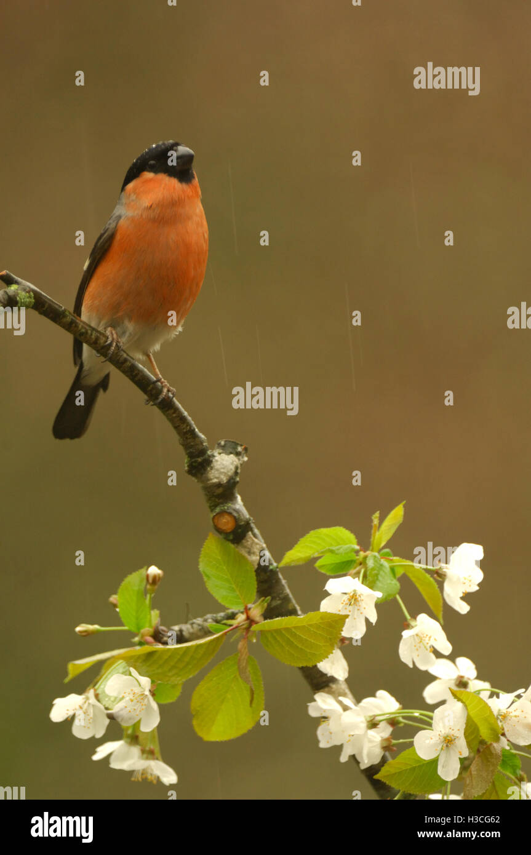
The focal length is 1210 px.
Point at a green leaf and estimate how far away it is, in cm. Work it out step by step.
Position in the image: (173, 659)
Opposite edges: (113, 664), (217, 651)
Span in the image = sqrt((217 - 113)**2 + (664 - 651)**2) = 105 px
Actual span ~ 4.8 cm
Distance from the camera = focal length * actual span / span in the image = 1210 * 4.8 / 105 = 55.3 cm
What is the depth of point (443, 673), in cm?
57.9
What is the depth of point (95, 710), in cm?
58.4
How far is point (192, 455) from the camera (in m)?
0.680
